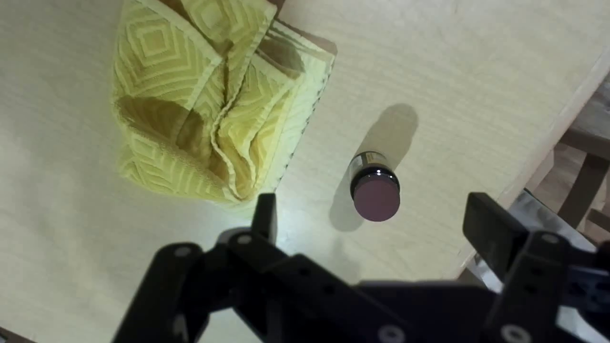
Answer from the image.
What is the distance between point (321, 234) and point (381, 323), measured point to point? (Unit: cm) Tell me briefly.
Around 35.0 cm, point to point.
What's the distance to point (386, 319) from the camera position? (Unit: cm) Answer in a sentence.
I'd estimate 7.3 cm.
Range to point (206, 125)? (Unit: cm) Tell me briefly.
35.4 cm, roughly.
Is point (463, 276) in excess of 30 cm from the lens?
yes
